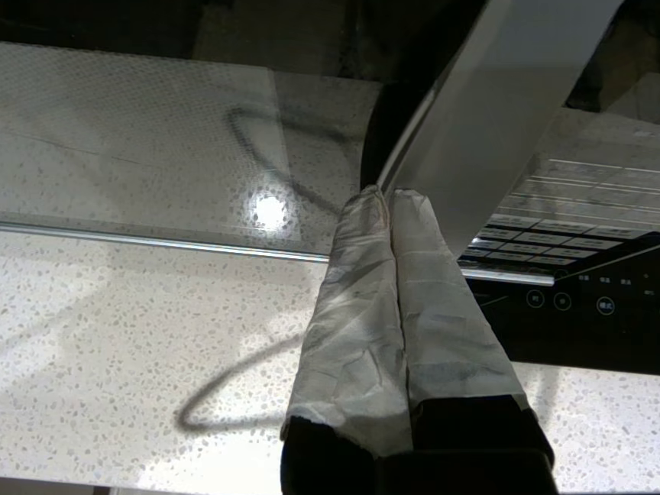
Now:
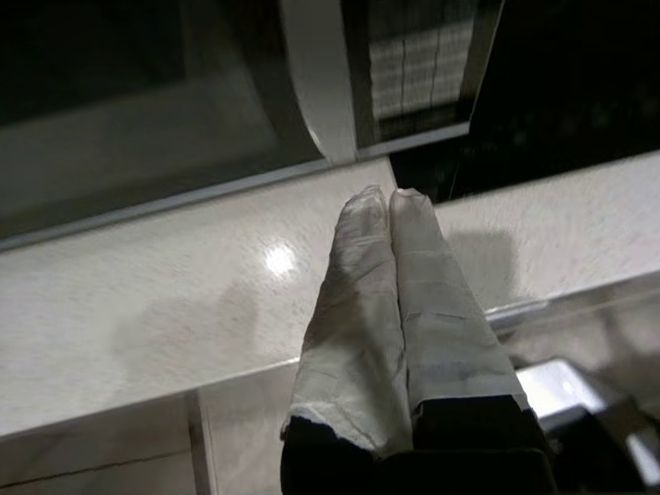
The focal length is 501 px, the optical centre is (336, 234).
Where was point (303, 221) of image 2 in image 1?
[299, 311]
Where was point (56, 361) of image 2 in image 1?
out of view
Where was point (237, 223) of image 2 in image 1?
[217, 282]
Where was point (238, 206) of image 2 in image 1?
[225, 260]
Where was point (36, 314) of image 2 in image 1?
out of view
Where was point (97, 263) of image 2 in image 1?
[25, 271]
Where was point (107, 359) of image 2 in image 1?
out of view
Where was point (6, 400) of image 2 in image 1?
out of view
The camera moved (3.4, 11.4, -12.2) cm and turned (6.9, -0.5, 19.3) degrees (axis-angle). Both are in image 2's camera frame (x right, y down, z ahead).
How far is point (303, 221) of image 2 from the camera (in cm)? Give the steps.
In image 1: (299, 311)
Lens distortion: small
With the camera's turn undone = (299, 311) rotated by (-6.9, 0.5, -19.3) degrees = (341, 381)
Shift in y = 381 − 221 = 160 px
Pixels from centre = 381 − 234 = 147 px
Depth = (focal length × move down − pixels from centre × move ahead) / shift = (501 × 11.4 − 147 × (-12.2)) / 160 = (5711.4 − (-1793.4)) / 160 = 7504.8 / 160 = 46.9 cm
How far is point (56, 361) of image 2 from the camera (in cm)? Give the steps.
In image 1: out of view, so can't triangulate
Depth by eye ≈ 44.1 cm
